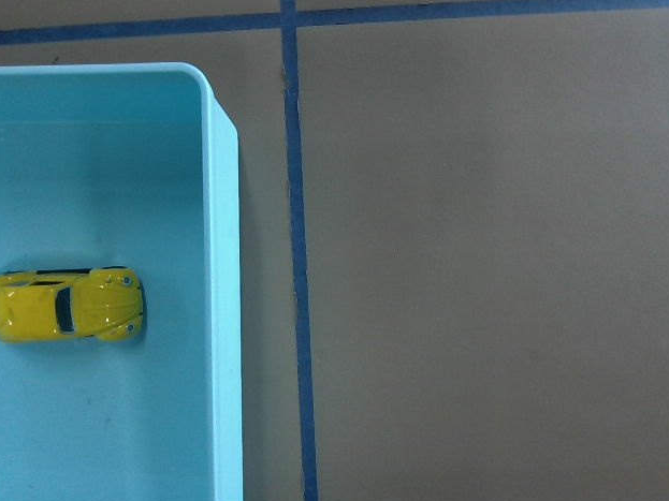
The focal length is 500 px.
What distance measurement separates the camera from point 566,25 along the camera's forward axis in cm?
33.1

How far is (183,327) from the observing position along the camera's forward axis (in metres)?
0.352

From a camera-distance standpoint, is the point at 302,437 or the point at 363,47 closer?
the point at 363,47

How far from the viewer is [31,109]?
31.4cm

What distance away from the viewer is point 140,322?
0.344 meters

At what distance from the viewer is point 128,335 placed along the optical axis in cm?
33.7

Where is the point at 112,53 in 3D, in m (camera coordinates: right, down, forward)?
(-0.153, -0.136, 0.341)

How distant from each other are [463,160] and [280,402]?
21.4 cm

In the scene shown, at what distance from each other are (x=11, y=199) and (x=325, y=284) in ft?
0.753

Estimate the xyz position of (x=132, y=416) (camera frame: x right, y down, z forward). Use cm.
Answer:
(-14.5, 12.0, 35.7)

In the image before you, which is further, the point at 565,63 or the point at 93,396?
the point at 93,396

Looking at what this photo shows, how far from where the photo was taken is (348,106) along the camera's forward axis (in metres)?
0.339

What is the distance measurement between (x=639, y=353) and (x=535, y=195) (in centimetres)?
13.3

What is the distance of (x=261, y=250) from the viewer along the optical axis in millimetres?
349

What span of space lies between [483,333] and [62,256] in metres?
0.301

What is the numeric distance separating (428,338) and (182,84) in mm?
228

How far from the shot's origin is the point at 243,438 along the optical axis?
0.360 metres

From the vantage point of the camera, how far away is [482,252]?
345 mm

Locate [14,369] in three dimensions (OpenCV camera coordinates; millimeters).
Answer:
(-231, 86, 357)

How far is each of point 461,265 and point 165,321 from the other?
0.211m

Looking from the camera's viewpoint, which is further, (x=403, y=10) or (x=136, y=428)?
(x=136, y=428)
